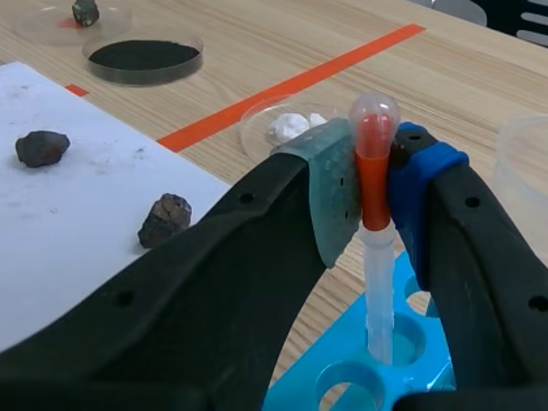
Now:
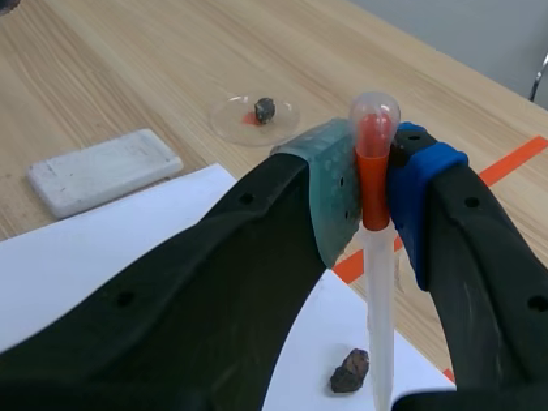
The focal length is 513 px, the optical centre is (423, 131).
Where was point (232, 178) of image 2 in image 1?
[36, 72]
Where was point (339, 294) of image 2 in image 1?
[163, 160]
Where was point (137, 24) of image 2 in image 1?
out of view
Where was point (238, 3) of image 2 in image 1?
out of view
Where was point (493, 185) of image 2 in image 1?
[360, 62]
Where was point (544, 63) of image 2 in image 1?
out of view
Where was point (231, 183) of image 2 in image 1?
[34, 76]
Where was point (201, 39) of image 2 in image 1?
out of view
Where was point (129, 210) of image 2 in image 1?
out of view
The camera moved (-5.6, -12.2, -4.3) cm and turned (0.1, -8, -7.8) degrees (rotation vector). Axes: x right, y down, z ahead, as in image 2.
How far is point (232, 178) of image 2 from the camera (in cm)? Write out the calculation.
Same point in image 1: (36, 72)
Lens distortion: too large to triangulate
Estimated depth ≈ 46.1 cm
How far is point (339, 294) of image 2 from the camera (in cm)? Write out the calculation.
Same point in image 1: (163, 160)
Lens distortion: small
Corrected for the turn = (163, 160) rotated by (-0.1, 8, 7.8) degrees = (246, 130)
Parallax in y = 130 − 294 = -164 px
Pixels from centre = 130 − 131 = -1 px
Depth = (focal length × move down − pixels from centre × move ahead) ÷ parallax = (513 × (-12.2) − (-1) × (-4.3)) ÷ (-164) = (-6258.6 − 4.3) ÷ (-164) = -6262.9 ÷ (-164) = 38.2 cm
